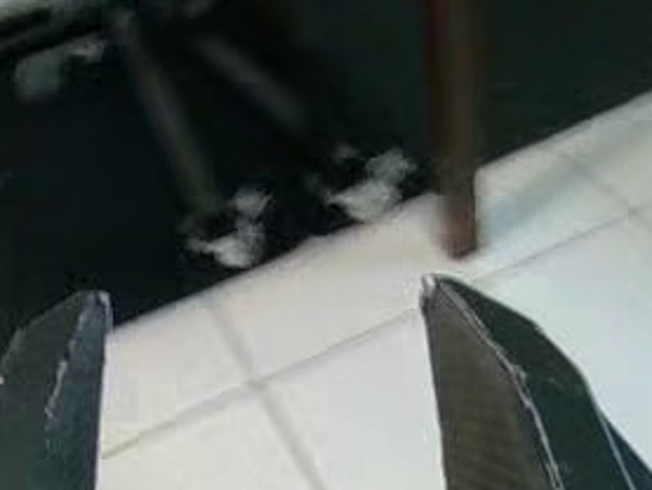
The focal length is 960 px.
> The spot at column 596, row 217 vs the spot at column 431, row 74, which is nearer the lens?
The spot at column 431, row 74
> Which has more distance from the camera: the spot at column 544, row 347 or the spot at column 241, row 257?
The spot at column 241, row 257
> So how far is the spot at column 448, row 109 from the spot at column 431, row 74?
0.043 metres
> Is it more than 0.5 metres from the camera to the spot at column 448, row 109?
Yep
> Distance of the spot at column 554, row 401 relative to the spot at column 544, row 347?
0.023 metres
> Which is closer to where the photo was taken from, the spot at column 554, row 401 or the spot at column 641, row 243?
The spot at column 554, row 401
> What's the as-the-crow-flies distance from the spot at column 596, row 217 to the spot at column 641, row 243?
0.064 metres
